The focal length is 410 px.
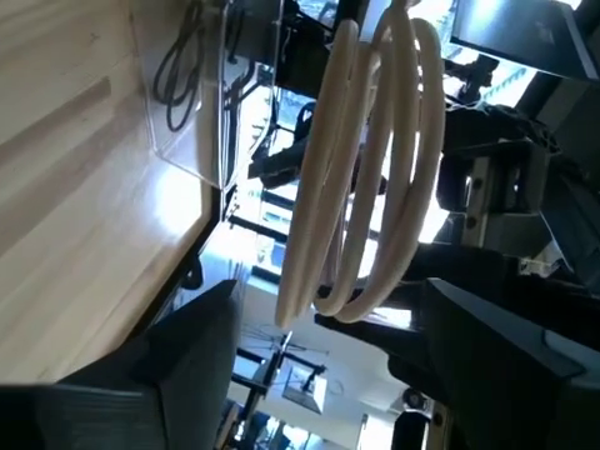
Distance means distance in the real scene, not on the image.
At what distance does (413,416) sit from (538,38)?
1.072m

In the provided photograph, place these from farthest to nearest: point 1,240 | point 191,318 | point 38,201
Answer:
1. point 38,201
2. point 1,240
3. point 191,318

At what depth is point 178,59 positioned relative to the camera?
481 mm

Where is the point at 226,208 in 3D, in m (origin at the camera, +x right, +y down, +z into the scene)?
(-0.148, -0.034, 0.825)

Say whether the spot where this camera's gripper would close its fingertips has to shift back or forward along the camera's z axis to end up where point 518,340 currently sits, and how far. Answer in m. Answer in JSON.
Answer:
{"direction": "back", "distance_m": 0.039}

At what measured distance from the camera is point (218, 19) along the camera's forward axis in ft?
1.746

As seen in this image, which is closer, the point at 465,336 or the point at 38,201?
the point at 465,336

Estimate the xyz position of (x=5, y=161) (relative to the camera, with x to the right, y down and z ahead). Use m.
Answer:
(-0.221, -0.047, 0.301)

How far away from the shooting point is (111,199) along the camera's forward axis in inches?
17.89

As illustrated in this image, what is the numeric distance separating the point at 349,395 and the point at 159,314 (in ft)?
14.799

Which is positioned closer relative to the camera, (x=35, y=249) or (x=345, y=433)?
(x=35, y=249)

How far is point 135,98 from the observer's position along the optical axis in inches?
16.94

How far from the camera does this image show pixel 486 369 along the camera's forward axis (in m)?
0.076

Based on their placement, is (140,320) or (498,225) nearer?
(498,225)

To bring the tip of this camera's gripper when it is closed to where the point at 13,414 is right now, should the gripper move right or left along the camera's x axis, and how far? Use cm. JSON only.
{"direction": "left", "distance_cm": 3.6}

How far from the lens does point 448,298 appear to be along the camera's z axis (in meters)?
0.090

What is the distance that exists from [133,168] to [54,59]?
17.5 cm

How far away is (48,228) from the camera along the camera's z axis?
1.216ft

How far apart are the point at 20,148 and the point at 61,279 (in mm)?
161

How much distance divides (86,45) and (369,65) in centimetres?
31.2

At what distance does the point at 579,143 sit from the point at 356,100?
3.225 meters

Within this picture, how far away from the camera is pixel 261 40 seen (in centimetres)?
57.0

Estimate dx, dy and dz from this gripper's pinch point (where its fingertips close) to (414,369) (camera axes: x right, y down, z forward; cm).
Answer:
(4.7, 5.4, 9.4)

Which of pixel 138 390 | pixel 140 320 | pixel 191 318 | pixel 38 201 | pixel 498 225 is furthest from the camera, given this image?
pixel 140 320

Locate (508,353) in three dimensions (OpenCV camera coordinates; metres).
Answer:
(0.036, 0.022, 0.069)

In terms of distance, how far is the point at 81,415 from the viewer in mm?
41

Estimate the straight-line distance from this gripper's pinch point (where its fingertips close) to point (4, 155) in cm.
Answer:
30.5
